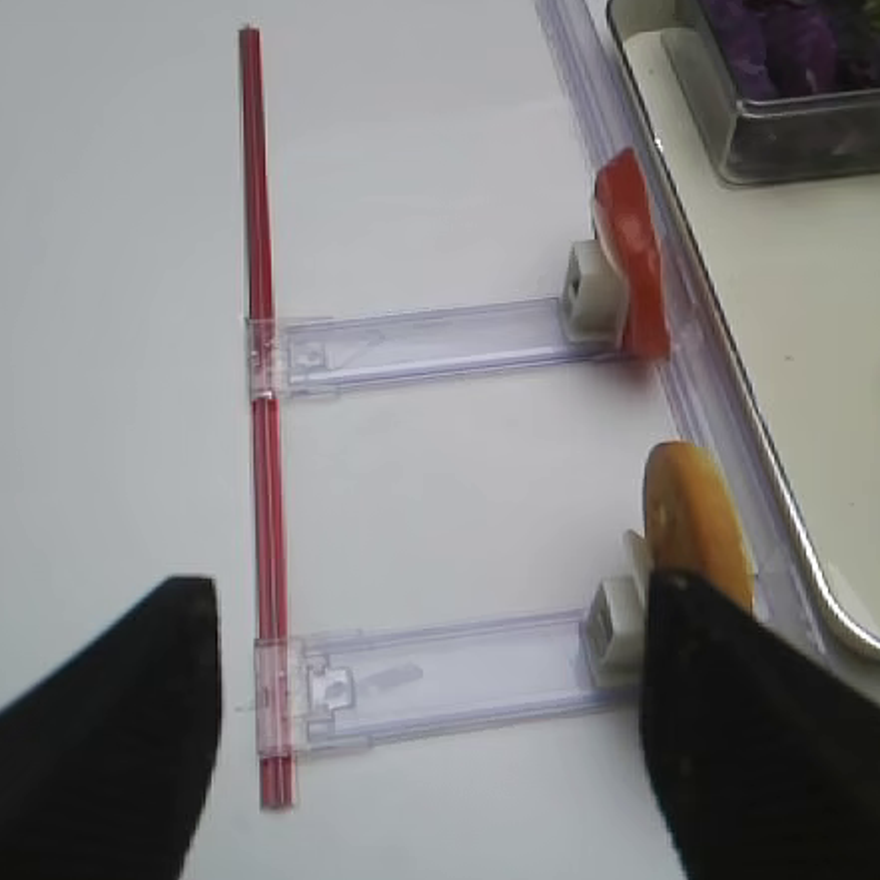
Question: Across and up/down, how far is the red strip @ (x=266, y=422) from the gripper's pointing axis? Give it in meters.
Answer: Left 0.058 m, down 0.064 m

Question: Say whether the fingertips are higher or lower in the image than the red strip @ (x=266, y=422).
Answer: Lower

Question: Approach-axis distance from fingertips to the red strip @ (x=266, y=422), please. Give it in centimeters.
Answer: Around 23.6 cm

